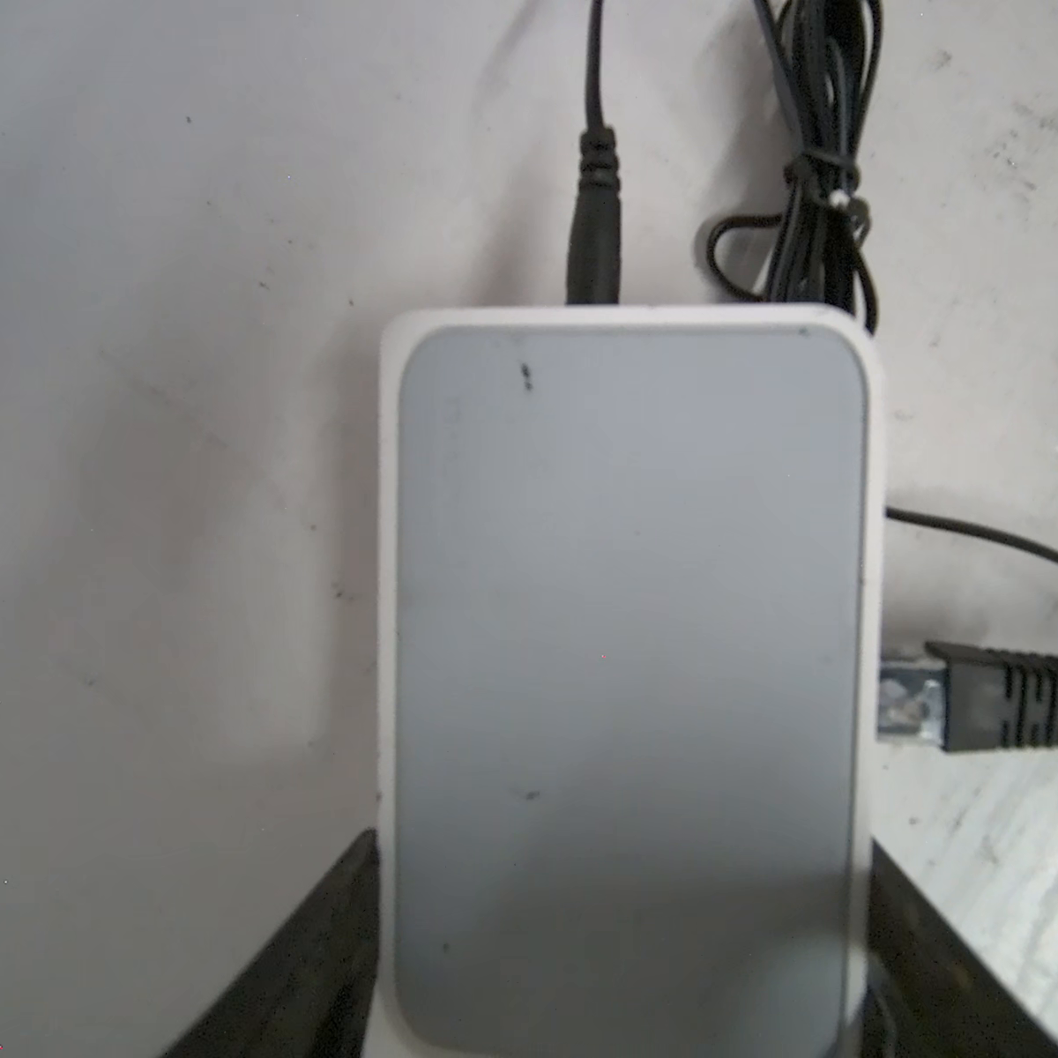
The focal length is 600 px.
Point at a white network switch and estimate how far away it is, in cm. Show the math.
Pixel: (627, 642)
Opposite edges: (378, 680), (876, 682)
Size in the image = sqrt((876 - 378)^2 + (682 - 680)^2) = 498 px
True size: about 6.7 cm
Depth = focal length * true size / size in the image = 600 * 6.7 / 498 = 8.1 cm
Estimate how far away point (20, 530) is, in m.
0.127
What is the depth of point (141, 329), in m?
0.127
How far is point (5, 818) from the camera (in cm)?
12.3
